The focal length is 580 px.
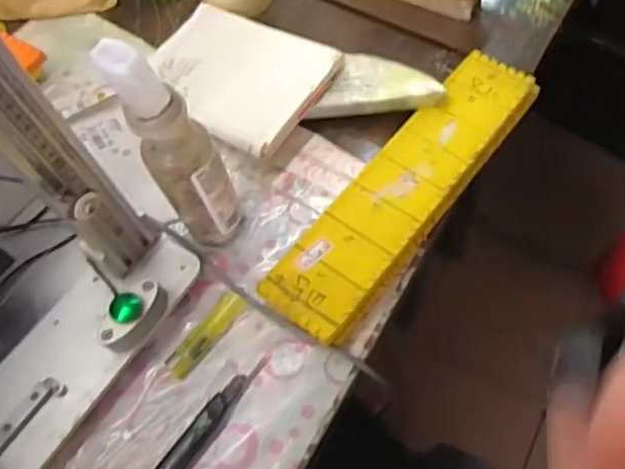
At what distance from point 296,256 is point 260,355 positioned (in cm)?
8.6

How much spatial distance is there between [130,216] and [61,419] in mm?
159

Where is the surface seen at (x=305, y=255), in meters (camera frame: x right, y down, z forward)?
(-0.002, 0.016, 0.530)

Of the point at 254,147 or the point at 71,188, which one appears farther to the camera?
the point at 254,147

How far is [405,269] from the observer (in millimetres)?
530

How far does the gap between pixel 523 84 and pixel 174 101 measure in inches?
14.36

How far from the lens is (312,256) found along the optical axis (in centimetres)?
52.9

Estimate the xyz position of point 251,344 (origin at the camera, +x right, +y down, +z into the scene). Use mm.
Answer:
(-46, 91, 529)

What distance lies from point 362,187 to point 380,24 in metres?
0.275

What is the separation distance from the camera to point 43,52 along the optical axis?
2.238 ft

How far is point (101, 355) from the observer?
1.703ft

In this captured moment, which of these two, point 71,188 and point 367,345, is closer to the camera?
point 71,188

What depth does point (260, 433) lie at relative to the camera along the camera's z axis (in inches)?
19.61

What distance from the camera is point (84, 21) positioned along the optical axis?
0.728m

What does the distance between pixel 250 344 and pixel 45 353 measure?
0.521ft

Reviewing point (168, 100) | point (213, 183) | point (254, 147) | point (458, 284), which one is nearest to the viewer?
point (168, 100)

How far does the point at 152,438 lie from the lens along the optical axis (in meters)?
0.508

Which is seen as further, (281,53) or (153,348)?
(281,53)

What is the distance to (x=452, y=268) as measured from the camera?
1.126 metres

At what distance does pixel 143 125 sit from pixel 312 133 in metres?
0.223

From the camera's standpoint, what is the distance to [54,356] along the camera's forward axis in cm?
52.3

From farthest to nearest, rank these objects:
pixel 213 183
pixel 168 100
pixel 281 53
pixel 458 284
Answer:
pixel 458 284 > pixel 281 53 > pixel 213 183 > pixel 168 100

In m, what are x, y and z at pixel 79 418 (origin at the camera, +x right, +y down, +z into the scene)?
(-0.170, 0.136, 0.505)
